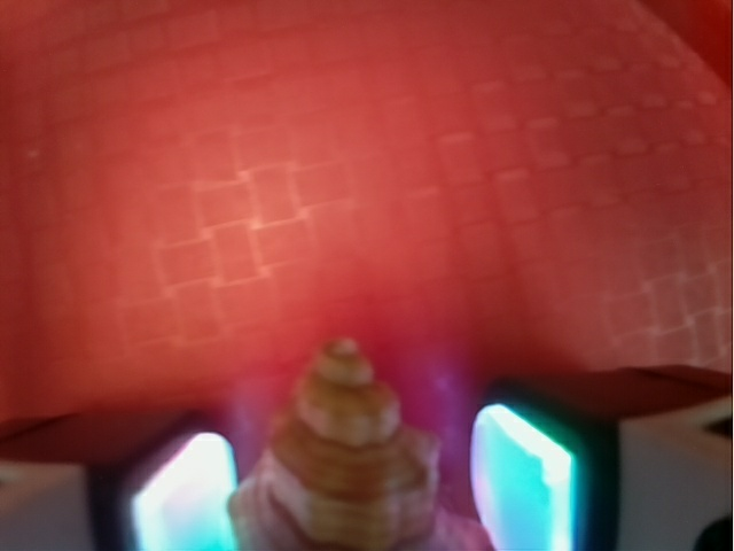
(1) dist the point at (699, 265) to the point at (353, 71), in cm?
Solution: 7.5 cm
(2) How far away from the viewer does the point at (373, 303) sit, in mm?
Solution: 65 mm
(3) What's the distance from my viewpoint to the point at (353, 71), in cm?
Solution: 6.5 cm
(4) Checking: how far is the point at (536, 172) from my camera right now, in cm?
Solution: 6.6 cm
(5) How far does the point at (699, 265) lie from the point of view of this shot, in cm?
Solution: 6.7 cm
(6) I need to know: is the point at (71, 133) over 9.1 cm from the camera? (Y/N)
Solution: N
